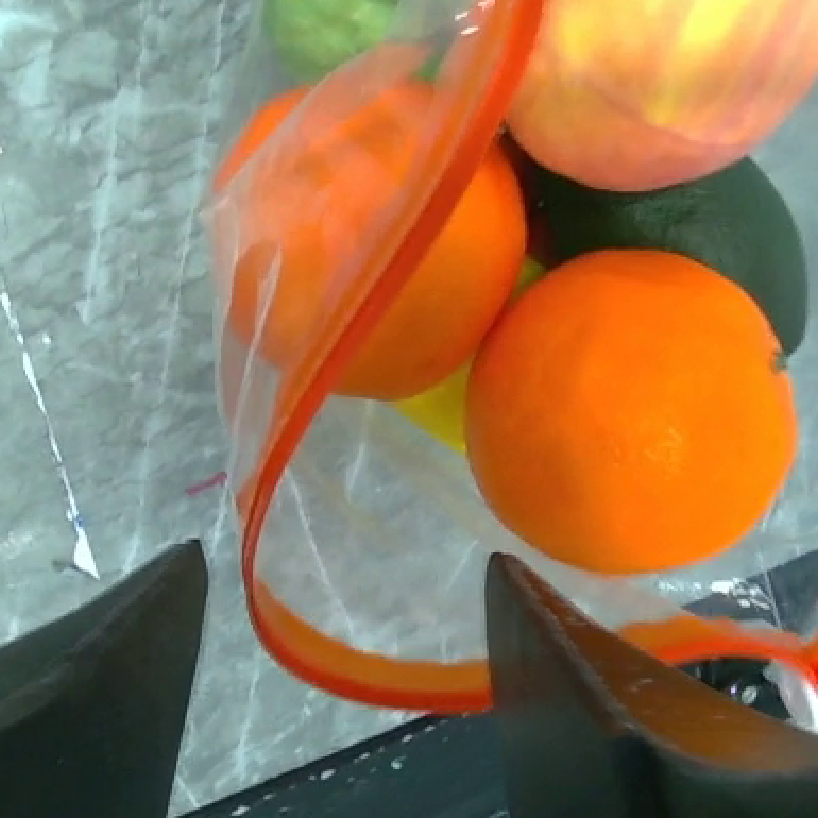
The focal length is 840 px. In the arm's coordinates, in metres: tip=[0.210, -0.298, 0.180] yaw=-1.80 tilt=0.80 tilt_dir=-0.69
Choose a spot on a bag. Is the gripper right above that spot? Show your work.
Bag: at (615, 81)
Going straight down, the gripper lands at: (170, 436)
Error right in the image: about 0.054 m
Error up in the image: about 0.087 m
Image right, in the arm's axes = (cos(yaw), sin(yaw)) = (cos(-1.80), sin(-1.80)) = (-0.227, -0.974)
Image up, in the arm's axes = (-sin(yaw), cos(yaw)) = (0.974, -0.227)
Move = error right * image right + error up * image up = 0.054 * (-0.227, -0.974) + 0.087 * (0.974, -0.227) = (0.072, -0.072) m
Target = tip + move = (0.210, -0.298) + (0.072, -0.072) = (0.282, -0.370) m
Length of the move = sqrt(0.072^2 + (-0.072)^2) = 0.102 m
Lined up (within 0.02 m)? 0.102 >= 0.02, so no
